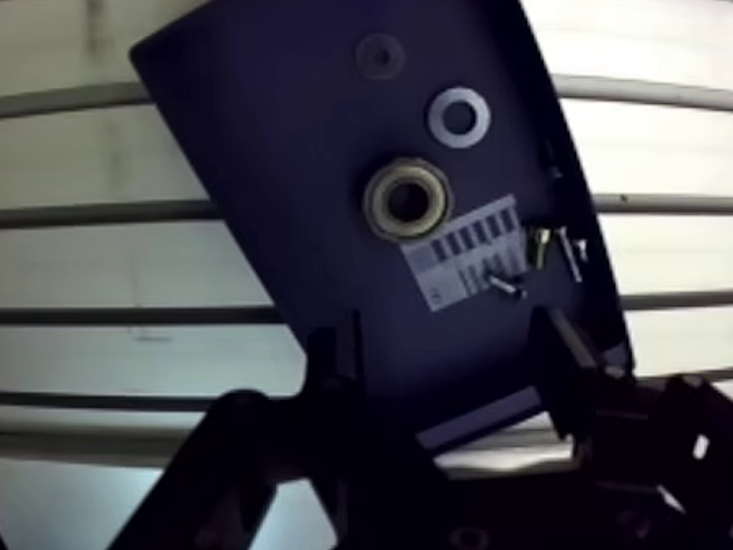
Query: What is the longest dimension of the small label at (477, 247)?
Result: 4.9 centimeters
Query: Find the true width of the metal bearing at (408, 195).
Result: 3.3 centimeters
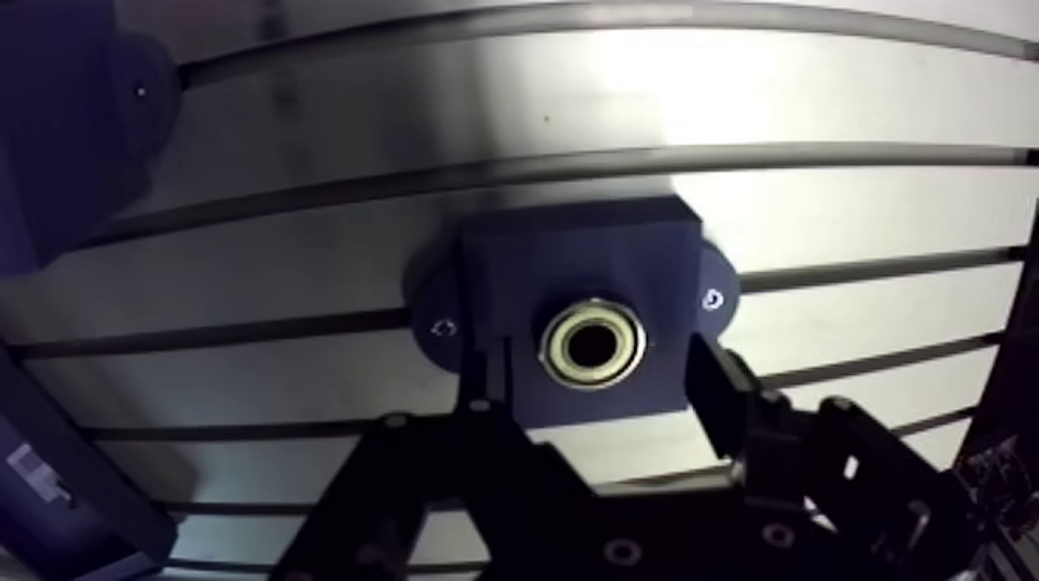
Query: Find the true width of the metallic bearing at (592, 337).
Result: 3.3 centimeters
